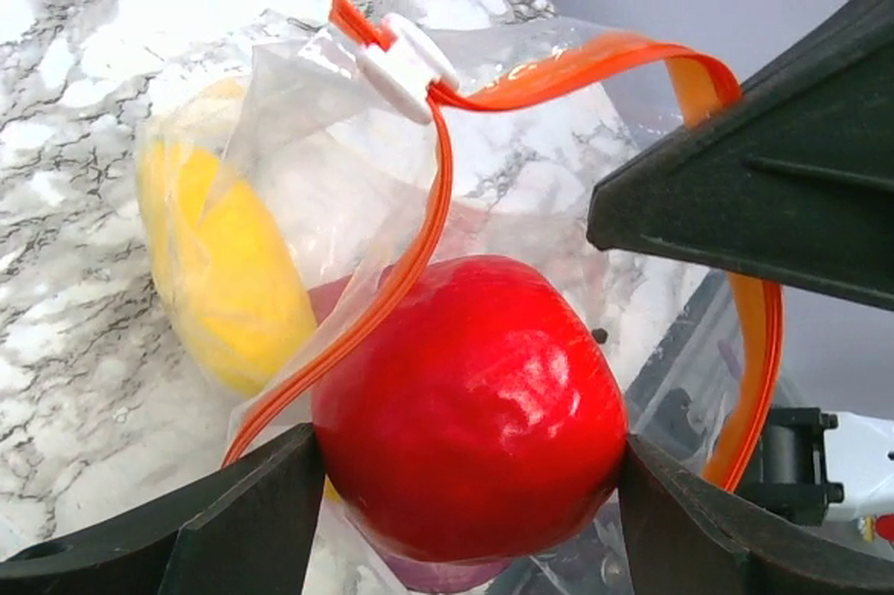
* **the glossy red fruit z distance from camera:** 121 mm
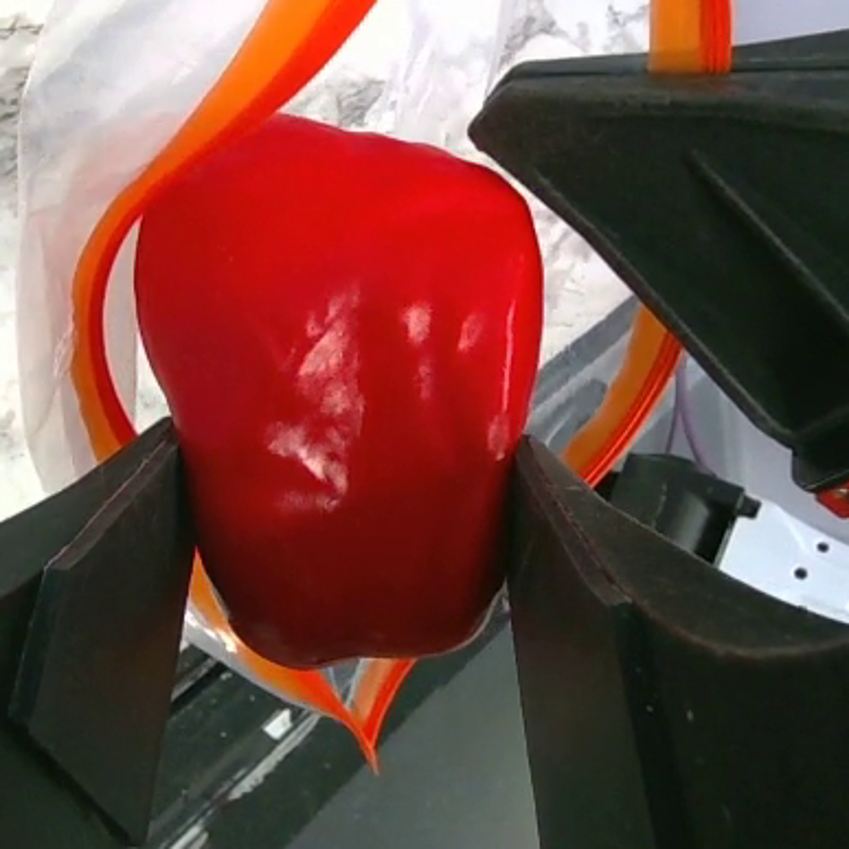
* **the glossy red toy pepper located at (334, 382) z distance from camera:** 127 mm
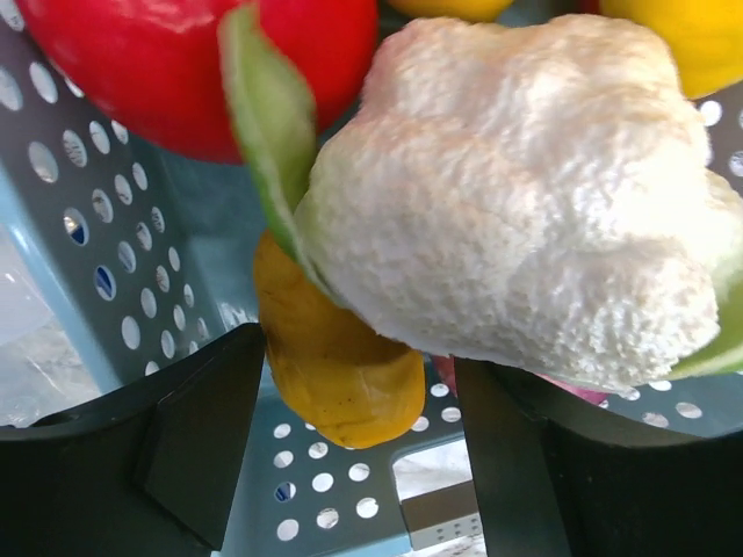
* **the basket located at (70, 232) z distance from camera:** 97 mm
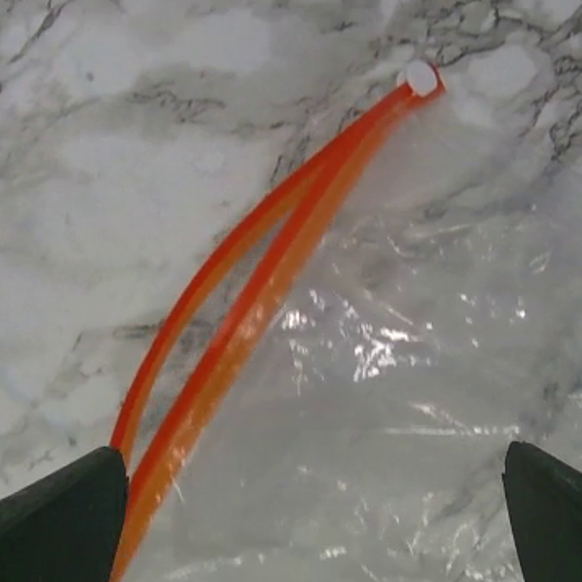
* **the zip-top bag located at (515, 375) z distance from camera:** 289 mm
